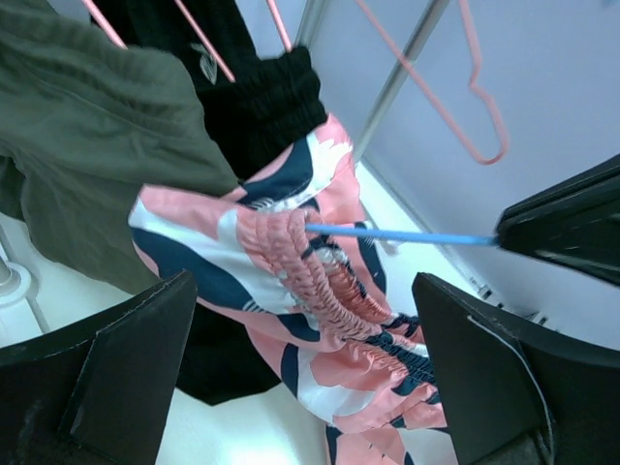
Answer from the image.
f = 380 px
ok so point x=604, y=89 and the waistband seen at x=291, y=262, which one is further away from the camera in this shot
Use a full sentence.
Given point x=604, y=89 and the waistband seen at x=291, y=262, the farther one from the lens is point x=604, y=89.
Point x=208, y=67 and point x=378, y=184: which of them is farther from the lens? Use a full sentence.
Of the two, point x=208, y=67 and point x=378, y=184, the farther is point x=378, y=184.
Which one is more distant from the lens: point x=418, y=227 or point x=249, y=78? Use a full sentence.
Of point x=418, y=227 and point x=249, y=78, the one sitting further away is point x=418, y=227.
